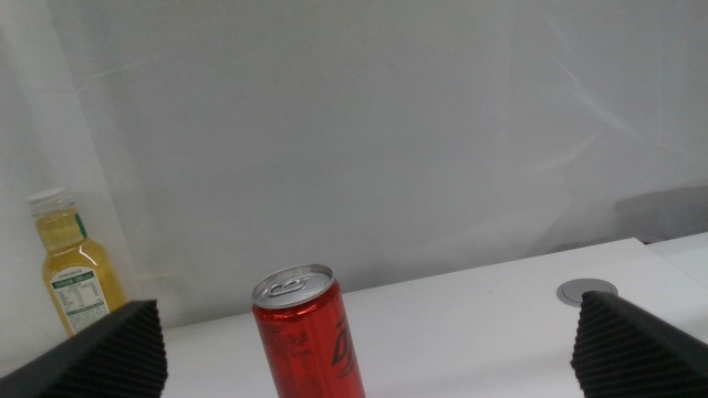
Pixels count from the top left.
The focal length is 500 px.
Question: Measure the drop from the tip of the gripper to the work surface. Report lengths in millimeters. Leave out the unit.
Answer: 213

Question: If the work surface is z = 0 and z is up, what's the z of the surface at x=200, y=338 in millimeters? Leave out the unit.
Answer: 0

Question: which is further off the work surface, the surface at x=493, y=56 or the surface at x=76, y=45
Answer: surface at x=76, y=45

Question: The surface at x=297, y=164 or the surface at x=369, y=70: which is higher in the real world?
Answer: surface at x=369, y=70

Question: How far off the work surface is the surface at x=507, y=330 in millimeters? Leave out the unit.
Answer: 0

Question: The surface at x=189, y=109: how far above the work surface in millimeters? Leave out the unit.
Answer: 257

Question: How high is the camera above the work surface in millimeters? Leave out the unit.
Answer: 277

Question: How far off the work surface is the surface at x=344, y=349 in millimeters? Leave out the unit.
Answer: 105

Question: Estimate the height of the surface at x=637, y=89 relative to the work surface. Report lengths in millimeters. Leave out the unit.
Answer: 172

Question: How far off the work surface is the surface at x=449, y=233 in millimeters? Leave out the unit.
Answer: 43

